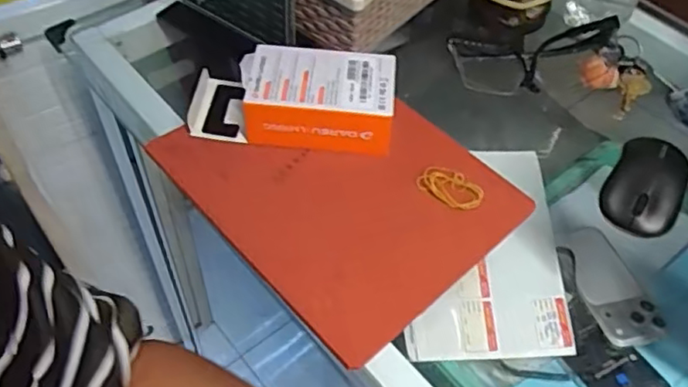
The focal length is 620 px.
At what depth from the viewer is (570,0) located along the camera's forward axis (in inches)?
24.66

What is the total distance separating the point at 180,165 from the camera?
0.483 m

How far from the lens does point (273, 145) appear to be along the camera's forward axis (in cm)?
50.2

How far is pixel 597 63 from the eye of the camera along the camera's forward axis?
0.558 m

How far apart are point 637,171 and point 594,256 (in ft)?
0.742

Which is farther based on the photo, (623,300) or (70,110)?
(70,110)

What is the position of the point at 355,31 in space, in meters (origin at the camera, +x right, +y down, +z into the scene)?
(0.011, -0.144, 0.545)

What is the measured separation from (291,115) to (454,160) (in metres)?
0.135

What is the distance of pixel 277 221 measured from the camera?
0.461m

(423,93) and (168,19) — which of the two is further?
(423,93)

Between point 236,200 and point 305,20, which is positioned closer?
point 236,200

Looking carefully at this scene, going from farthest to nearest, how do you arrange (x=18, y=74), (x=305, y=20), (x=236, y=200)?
(x=18, y=74) → (x=305, y=20) → (x=236, y=200)

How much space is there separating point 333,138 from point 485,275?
229 millimetres

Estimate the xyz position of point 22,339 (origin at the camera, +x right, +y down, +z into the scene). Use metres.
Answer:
(-0.136, 0.061, 0.264)

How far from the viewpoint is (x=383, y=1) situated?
0.550 meters

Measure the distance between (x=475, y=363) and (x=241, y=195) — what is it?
0.289 metres

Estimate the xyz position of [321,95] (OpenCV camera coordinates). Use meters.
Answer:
(-0.018, -0.076, 0.478)

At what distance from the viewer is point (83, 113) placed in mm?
748

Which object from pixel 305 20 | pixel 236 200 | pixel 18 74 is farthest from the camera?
pixel 18 74

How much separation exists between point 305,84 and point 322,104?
0.076ft

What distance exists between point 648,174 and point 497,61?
185mm

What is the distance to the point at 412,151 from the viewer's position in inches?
19.84

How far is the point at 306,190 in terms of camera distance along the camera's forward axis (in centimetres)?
48.1
